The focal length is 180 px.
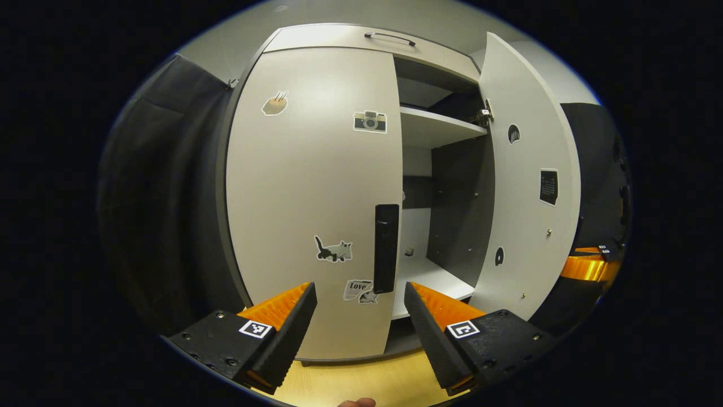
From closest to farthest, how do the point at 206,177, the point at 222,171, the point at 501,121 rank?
the point at 222,171 → the point at 501,121 → the point at 206,177

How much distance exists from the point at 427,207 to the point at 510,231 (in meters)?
0.317

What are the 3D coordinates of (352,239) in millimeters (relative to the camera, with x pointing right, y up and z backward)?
(-11, -50, -243)

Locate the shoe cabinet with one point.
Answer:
(362,40)

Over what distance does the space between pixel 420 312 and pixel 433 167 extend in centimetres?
54.2

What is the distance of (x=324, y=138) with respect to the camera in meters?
0.218

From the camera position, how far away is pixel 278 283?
0.753 ft

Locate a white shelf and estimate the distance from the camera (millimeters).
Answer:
[438, 126], 335 millimeters

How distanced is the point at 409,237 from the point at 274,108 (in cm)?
54.8

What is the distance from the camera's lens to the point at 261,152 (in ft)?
0.664

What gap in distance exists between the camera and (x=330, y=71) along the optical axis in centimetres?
20.4

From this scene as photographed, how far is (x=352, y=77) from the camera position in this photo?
212 mm

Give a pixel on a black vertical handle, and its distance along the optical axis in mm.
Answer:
(385, 249), 217 mm

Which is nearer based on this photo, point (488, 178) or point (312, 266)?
point (312, 266)

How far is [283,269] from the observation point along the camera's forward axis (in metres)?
0.228

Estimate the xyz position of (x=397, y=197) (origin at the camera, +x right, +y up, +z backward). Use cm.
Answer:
(5.2, 1.5, -24.8)

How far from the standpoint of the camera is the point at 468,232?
16.01 inches

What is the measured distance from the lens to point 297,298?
11.6 centimetres

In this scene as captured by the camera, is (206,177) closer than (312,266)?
No

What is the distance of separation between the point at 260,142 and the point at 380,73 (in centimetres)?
22.5
